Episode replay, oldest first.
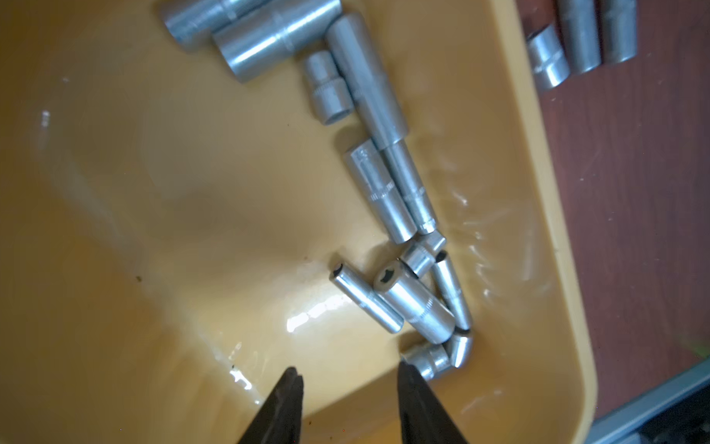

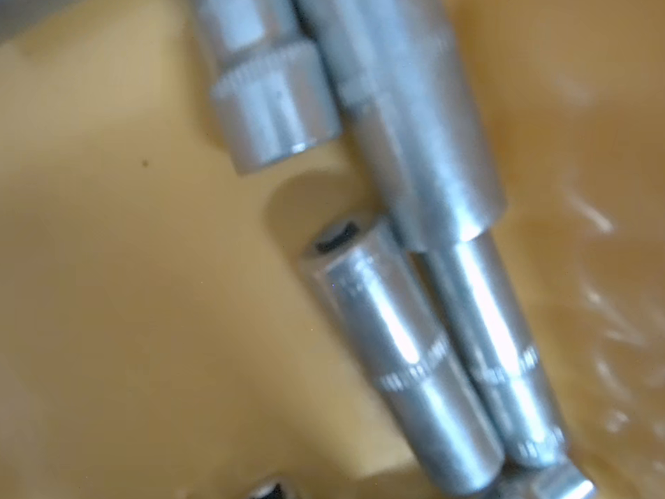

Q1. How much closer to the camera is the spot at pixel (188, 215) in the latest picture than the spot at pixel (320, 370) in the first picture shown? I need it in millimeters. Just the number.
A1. 79

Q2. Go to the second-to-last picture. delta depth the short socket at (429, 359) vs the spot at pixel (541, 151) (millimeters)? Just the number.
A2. 75

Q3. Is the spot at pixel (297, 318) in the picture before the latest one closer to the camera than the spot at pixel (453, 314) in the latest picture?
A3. no

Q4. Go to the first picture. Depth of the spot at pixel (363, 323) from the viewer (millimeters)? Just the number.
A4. 151

